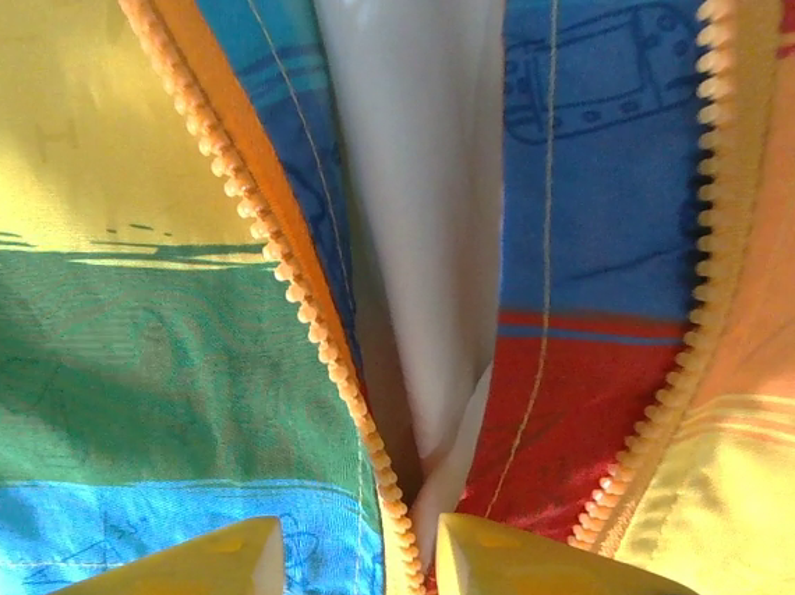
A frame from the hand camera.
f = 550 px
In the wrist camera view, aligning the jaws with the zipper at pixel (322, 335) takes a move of 0.006 metres to the left and 0.035 metres up.
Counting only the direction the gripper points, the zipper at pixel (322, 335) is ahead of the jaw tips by 0.009 metres.
